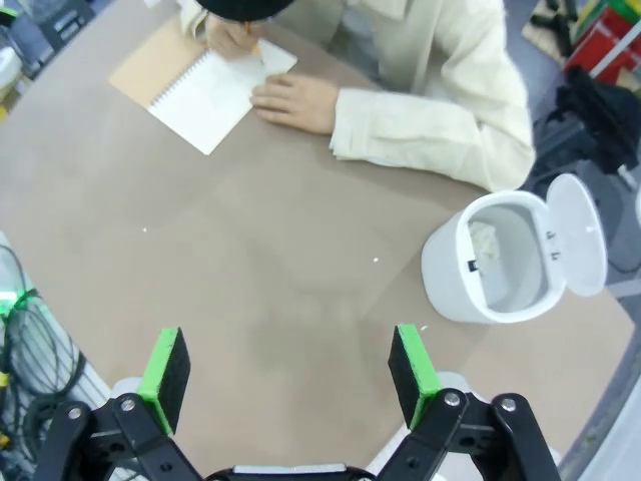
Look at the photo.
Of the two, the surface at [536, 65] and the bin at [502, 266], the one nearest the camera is the bin at [502, 266].
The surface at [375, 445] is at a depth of 0.429 m.
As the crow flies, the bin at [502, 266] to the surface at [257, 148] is 0.372 m.
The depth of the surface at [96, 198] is 0.487 m.
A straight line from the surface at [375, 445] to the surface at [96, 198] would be 0.539 m long.
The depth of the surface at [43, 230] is 0.479 m.
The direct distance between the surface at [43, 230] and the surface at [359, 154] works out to 0.518 m.
